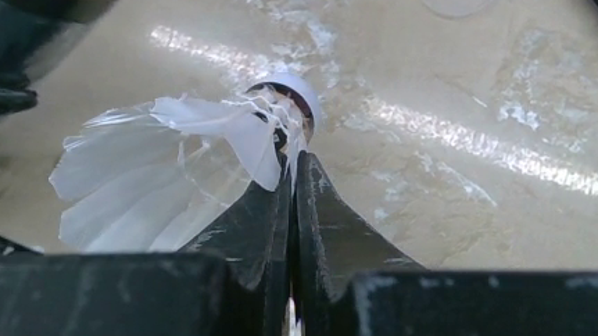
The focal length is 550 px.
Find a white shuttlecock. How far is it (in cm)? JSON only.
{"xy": [154, 170], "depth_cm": 14.7}
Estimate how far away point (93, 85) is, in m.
0.460
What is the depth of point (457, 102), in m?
0.411
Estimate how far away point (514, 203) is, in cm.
39.1
